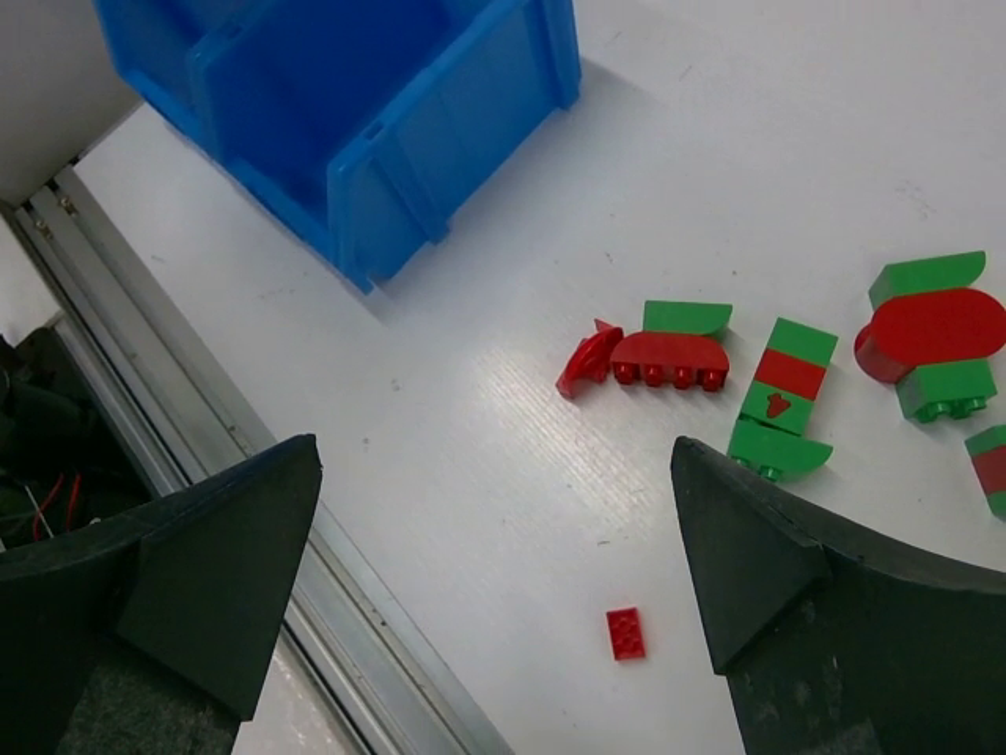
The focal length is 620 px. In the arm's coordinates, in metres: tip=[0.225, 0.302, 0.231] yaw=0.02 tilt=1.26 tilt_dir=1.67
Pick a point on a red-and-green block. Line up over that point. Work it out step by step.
Red-and-green block: pixel (983, 456)
Spot straight below the gripper: (599, 547)
Offset right in the image ≈ 0.193 m
Offset up in the image ≈ 0.038 m
Image right, in the arm's axes = (cos(yaw), sin(yaw)) = (cos(0.02), sin(0.02)) = (1.000, 0.020)
Image up, in the arm's axes = (-sin(yaw), cos(yaw)) = (-0.020, 1.000)
Move = offset right * image right + offset up * image up = 0.193 * (1.000, 0.020) + 0.038 * (-0.020, 1.000) = (0.192, 0.042) m
Target = tip + move = (0.225, 0.302) + (0.192, 0.042) = (0.417, 0.344) m
Distance to move = sqrt(0.192^2 + 0.042^2) = 0.197 m
Lined up to begin with (within 0.02 m)? 0.197 >= 0.02, so no
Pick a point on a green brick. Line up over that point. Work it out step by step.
Green brick: pixel (794, 338)
Spot straight below the gripper: (599, 547)
Offset right in the image ≈ 0.110 m
Offset up in the image ≈ 0.100 m
Image right, in the arm's axes = (cos(yaw), sin(yaw)) = (cos(0.02), sin(0.02)) = (1.000, 0.020)
Image up, in the arm's axes = (-sin(yaw), cos(yaw)) = (-0.020, 1.000)
Move = offset right * image right + offset up * image up = 0.110 * (1.000, 0.020) + 0.100 * (-0.020, 1.000) = (0.108, 0.102) m
Target = tip + move = (0.225, 0.302) + (0.108, 0.102) = (0.333, 0.404) m
Distance to move = sqrt(0.108^2 + 0.102^2) = 0.149 m
Lined up to begin with (within 0.02 m)? 0.149 >= 0.02, so no
